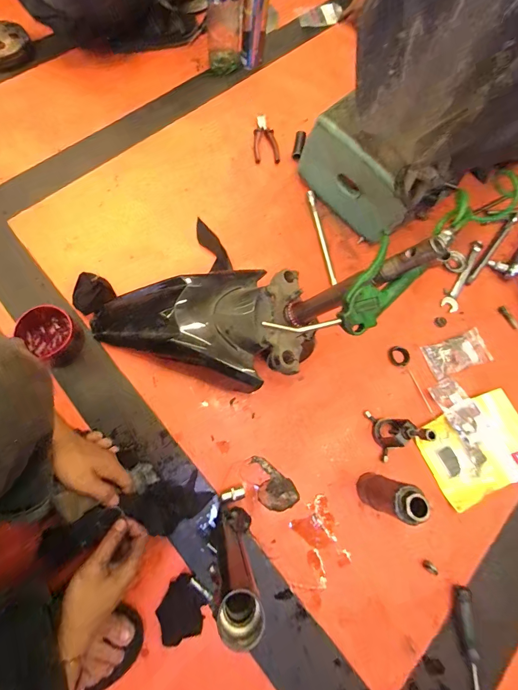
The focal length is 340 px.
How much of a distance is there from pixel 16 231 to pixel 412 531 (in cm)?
100.2

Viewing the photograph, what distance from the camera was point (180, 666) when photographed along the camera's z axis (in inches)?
22.97

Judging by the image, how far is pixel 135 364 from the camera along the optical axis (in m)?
0.66

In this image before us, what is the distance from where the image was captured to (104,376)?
660 mm

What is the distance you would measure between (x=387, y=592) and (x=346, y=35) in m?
1.41

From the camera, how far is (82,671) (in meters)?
0.54

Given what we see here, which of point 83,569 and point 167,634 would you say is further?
point 167,634

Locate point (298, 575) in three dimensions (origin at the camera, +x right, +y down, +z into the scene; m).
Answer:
(0.057, 0.364, 0.628)

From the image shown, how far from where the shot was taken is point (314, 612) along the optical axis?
0.61 m

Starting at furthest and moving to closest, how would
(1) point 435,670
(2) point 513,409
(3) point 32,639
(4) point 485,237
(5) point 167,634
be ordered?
(4) point 485,237 > (2) point 513,409 > (1) point 435,670 > (5) point 167,634 > (3) point 32,639

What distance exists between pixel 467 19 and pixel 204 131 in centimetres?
59.5

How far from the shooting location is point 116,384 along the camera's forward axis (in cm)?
66.5

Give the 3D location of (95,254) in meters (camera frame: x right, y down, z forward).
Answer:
(-0.369, -0.210, 0.700)

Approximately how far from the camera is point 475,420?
28.23 inches

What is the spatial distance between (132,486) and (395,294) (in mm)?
471

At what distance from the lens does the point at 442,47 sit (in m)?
0.47

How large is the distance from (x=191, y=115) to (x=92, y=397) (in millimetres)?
752

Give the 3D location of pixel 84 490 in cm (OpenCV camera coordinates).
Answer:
(-23.5, 18.4, 46.5)

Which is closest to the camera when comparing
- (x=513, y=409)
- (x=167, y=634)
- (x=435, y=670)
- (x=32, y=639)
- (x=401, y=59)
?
(x=32, y=639)

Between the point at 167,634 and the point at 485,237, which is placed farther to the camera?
the point at 485,237

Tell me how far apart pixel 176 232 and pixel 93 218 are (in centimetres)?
19.7

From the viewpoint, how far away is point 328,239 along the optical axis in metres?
0.77

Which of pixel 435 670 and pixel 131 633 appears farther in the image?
pixel 435 670
